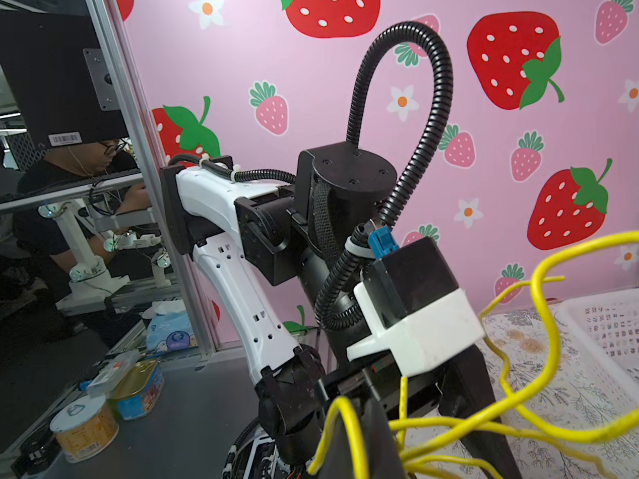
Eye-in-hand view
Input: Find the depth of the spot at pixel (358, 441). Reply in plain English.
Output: 75 mm from the camera.
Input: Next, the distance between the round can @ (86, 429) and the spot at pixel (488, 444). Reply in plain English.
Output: Just about 645 mm.
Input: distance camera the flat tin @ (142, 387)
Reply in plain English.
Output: I'd say 668 mm.
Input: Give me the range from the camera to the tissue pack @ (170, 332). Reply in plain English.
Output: Roughly 829 mm from the viewpoint.
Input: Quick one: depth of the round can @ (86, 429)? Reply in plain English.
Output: I'd say 601 mm.
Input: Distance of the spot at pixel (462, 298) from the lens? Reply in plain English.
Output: 134 mm or so.
